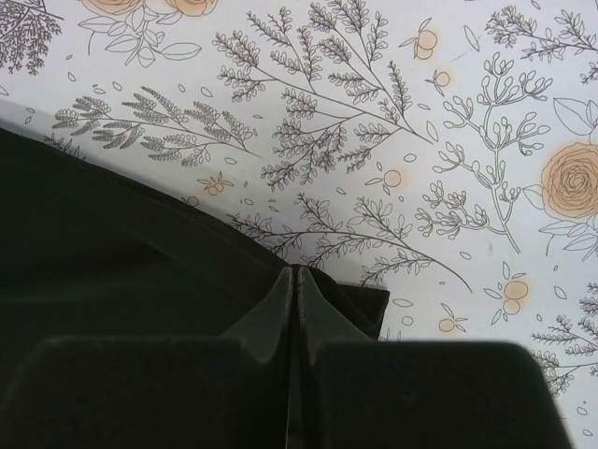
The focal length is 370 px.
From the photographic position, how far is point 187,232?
0.667ft

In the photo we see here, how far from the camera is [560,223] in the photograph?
194 mm

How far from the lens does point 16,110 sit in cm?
19.6

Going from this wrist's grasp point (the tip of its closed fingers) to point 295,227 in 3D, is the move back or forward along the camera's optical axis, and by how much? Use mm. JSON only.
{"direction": "forward", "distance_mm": 52}

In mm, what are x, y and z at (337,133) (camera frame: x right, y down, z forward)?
(20, -49, 191)

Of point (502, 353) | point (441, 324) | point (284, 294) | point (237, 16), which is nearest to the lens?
point (502, 353)

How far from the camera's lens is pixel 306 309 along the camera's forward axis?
3.88 inches

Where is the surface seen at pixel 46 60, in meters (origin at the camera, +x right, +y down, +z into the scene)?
(-0.133, -0.088, 0.190)

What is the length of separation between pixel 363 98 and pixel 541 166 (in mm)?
99

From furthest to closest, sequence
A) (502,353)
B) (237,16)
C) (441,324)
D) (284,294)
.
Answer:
(441,324) > (237,16) > (284,294) > (502,353)

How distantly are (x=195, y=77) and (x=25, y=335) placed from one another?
188 millimetres

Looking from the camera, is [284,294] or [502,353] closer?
[502,353]

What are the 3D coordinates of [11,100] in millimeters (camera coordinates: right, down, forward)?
(-154, -69, 195)

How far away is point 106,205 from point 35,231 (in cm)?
4.8

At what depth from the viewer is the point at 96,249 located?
8.28 inches

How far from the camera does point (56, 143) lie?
0.198 m

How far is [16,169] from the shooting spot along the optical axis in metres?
0.203

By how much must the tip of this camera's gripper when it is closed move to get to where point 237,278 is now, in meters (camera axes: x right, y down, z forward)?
(-0.033, 0.009, 0.057)

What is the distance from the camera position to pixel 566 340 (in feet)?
0.678

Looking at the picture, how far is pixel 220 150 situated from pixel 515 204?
0.159 m

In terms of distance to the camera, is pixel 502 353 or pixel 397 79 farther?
pixel 397 79

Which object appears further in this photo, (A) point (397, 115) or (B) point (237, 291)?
(B) point (237, 291)

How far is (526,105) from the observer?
18.4 cm

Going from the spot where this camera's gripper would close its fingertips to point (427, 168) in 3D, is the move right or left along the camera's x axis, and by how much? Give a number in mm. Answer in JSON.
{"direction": "right", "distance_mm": 69}

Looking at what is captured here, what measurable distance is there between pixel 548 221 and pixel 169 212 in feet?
0.671

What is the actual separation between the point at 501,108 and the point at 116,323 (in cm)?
24.5

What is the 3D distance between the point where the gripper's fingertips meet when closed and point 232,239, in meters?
0.067
